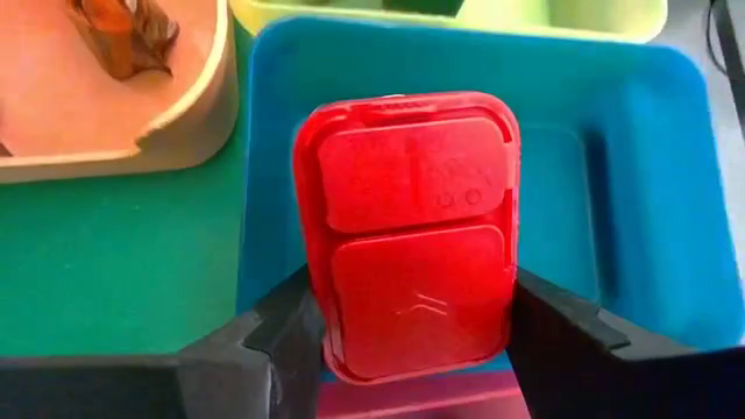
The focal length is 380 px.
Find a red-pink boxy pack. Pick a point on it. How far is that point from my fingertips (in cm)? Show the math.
Where the fingertips would meet: at (415, 275), depth ≈ 10.9 cm
Red-pink boxy pack: at (408, 234), depth ≈ 7.8 cm
Forward = object depth − fingertip depth = 7.8 − 10.9 = -3.1 cm
Right of the fingertips ≈ -0.4 cm
Down from the fingertips ≈ -1.4 cm
Straight-line distance = √(forward² + right² + down²) = √((-3.1)² + (-0.4)² + (-1.4)²) = 3.4 cm
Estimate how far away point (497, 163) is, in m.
0.076
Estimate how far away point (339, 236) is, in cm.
7.7
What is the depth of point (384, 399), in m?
0.143
